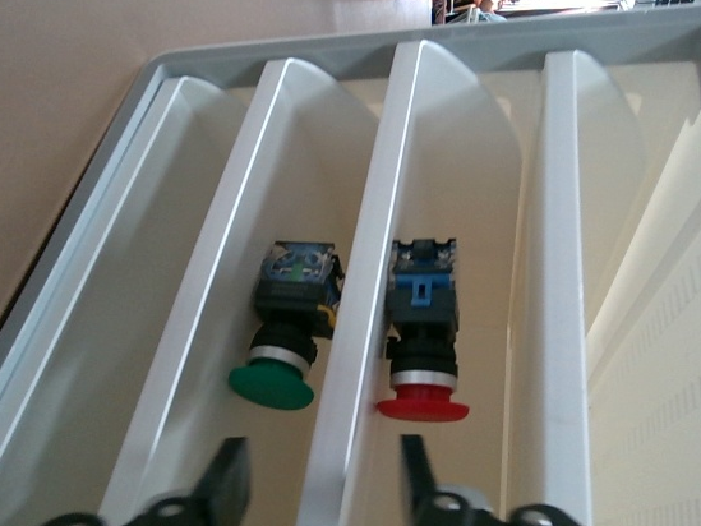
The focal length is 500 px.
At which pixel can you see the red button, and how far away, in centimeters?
[423,346], 20.3 centimeters

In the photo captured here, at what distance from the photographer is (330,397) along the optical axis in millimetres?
160

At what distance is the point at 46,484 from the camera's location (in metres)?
0.196

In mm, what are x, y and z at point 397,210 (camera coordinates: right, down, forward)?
(20, -22, 210)

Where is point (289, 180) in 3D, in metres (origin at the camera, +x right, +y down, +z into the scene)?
(-0.032, -0.042, 0.257)

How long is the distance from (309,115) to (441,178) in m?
0.081

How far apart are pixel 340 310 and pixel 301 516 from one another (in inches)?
2.63

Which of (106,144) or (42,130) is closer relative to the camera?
(42,130)

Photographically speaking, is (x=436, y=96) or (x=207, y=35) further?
(x=207, y=35)

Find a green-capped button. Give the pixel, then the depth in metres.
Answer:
(284,333), 0.219 metres

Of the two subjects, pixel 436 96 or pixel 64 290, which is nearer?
pixel 64 290

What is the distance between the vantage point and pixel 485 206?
30.1 centimetres

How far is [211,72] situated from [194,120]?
2.8 cm

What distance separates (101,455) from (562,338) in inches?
7.93

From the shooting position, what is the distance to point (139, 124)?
25.8 centimetres

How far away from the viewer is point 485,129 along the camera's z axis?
259mm

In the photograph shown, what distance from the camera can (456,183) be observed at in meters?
0.287

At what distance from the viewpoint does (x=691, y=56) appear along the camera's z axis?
0.698 feet

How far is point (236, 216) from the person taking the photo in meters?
0.212
